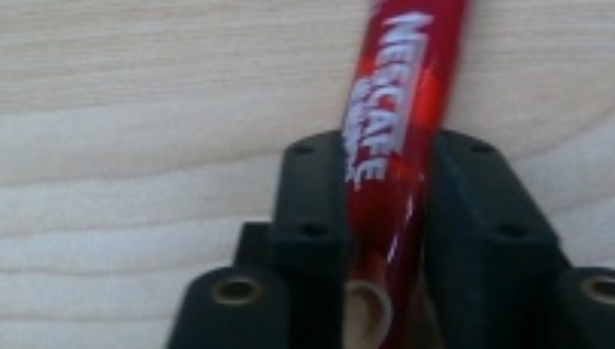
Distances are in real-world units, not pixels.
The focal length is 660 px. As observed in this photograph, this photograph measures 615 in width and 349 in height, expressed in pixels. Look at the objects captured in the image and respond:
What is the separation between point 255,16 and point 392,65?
0.162 ft

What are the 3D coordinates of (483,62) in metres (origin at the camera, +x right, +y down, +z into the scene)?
(0.038, -0.024, 0.141)

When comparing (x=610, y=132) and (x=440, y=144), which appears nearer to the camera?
(x=440, y=144)

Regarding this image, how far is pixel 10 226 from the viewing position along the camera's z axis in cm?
13.9

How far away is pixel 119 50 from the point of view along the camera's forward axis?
0.518 ft

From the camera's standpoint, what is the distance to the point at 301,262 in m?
0.075

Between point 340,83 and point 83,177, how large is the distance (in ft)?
0.194

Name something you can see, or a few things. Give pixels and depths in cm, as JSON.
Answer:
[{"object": "red sachet", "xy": [404, 101], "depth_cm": 11.4}]

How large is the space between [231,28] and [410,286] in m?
0.085

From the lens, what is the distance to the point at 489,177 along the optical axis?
0.287 ft

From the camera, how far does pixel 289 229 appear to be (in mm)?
77

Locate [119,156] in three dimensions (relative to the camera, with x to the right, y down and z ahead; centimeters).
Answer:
(-4.1, -0.4, 14.3)

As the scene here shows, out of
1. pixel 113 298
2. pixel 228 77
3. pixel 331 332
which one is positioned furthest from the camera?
pixel 228 77

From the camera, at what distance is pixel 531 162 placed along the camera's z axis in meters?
0.129

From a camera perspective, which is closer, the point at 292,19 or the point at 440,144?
the point at 440,144

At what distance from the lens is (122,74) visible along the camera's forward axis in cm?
15.4

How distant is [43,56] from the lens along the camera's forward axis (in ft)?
0.528

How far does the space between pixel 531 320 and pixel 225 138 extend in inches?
3.26
